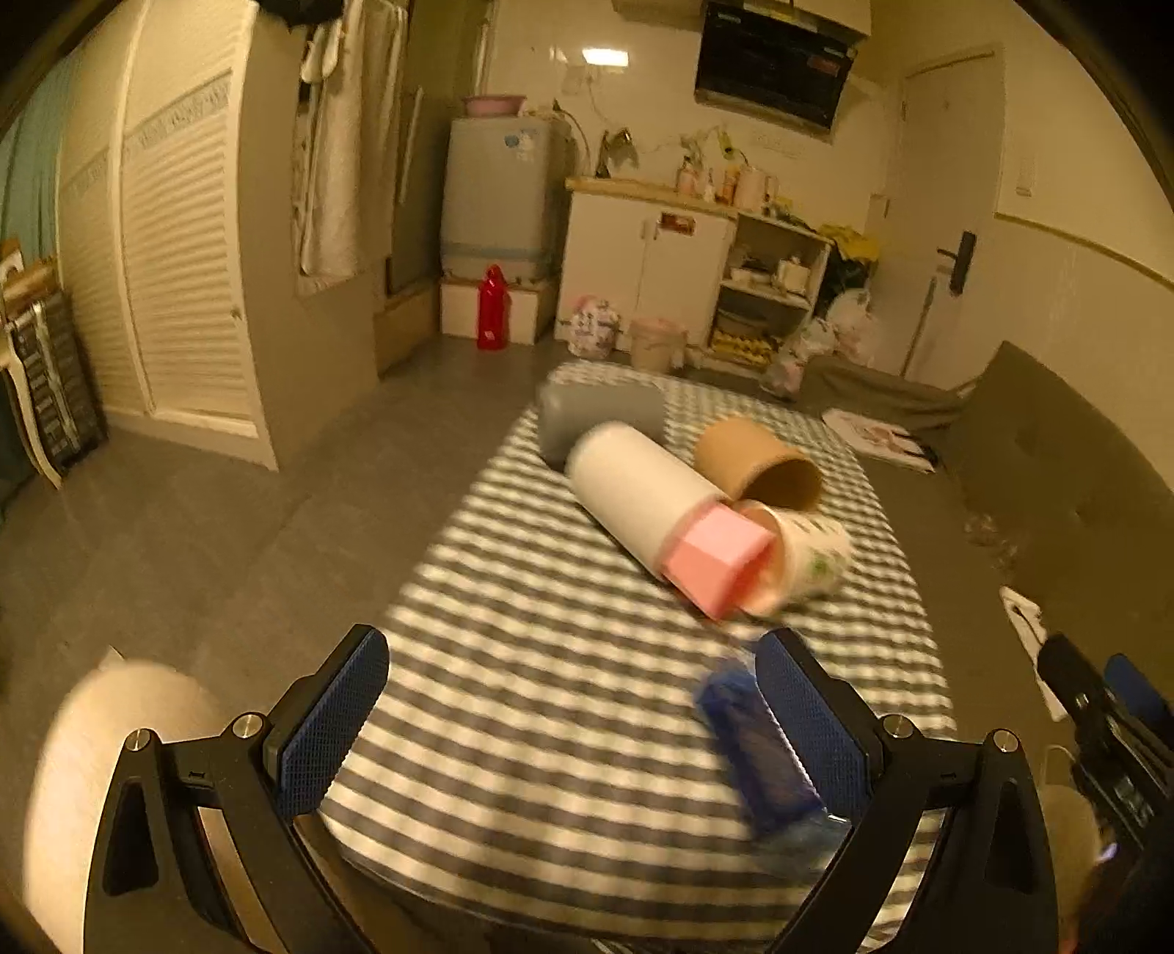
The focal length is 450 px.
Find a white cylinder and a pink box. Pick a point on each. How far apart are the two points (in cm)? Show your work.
White cylinder: at (646, 494), depth ≈ 27.9 cm
Pink box: at (715, 561), depth ≈ 24.4 cm
Difference across the image ≈ 5.2 cm
Depth difference = 27.9 - 24.4 = 3.5 cm
Straight-line distance = √(difference across the image² + depth difference²) = √(5.2² + 3.5²) = 6.3 cm
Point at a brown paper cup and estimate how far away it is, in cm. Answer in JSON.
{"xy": [739, 455], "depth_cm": 30.8}
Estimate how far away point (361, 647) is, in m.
0.091
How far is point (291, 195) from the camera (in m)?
0.803
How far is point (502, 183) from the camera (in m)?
1.558
